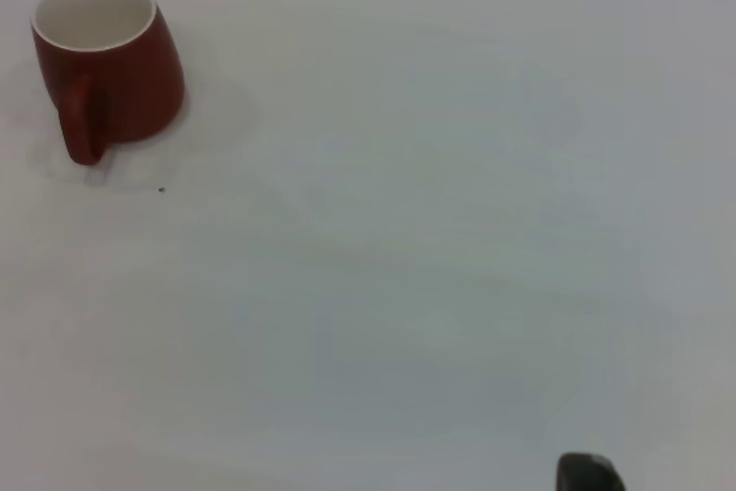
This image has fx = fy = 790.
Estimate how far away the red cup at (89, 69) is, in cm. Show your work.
Actual size ~ 8.8 cm
Opposite edges: (45, 84), (171, 42)
Size in pixels = sqrt((171 - 45)**2 + (84 - 42)**2) = 133 px
Distance = focal length * actual size / size in pixels = 790 * 8.8 / 133 = 52.3 cm
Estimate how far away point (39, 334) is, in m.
0.496
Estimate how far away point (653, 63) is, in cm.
64.4
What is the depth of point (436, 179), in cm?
57.3
